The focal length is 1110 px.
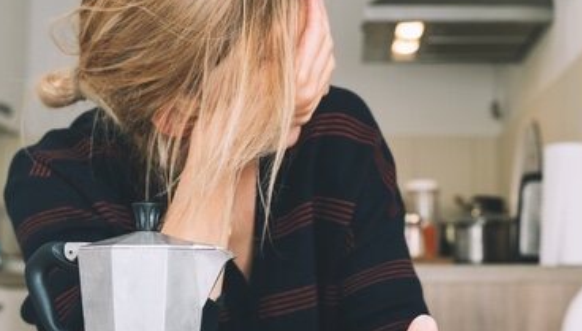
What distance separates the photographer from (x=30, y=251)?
1.01 m

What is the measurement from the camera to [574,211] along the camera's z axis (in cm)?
212

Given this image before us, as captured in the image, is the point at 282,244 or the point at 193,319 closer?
the point at 193,319

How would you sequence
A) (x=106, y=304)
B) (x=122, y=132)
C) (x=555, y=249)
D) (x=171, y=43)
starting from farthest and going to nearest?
(x=555, y=249), (x=122, y=132), (x=171, y=43), (x=106, y=304)

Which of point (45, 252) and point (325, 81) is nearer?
point (45, 252)

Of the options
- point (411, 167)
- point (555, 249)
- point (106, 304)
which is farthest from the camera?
point (411, 167)

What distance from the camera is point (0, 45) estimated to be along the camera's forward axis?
11.3 feet

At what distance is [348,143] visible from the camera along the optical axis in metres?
1.15

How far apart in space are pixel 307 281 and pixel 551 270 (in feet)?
3.91

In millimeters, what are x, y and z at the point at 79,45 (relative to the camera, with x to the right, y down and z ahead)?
(-185, -106, 990)

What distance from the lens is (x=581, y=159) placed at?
2132 millimetres

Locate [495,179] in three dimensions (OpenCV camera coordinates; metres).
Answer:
(0.68, 0.05, 3.66)

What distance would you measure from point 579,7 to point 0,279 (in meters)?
1.63

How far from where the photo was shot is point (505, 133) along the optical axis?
11.5ft

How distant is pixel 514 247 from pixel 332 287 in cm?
152

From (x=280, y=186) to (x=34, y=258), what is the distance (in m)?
0.43

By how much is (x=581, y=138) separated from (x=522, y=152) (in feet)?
2.31

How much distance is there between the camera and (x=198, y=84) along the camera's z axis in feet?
3.15

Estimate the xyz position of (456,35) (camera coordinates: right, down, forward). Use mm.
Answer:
(444, -348, 2962)

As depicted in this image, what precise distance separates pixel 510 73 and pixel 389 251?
250cm

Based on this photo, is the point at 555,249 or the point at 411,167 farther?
the point at 411,167

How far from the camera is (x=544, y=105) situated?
9.03 ft

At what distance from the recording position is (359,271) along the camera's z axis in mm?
1072
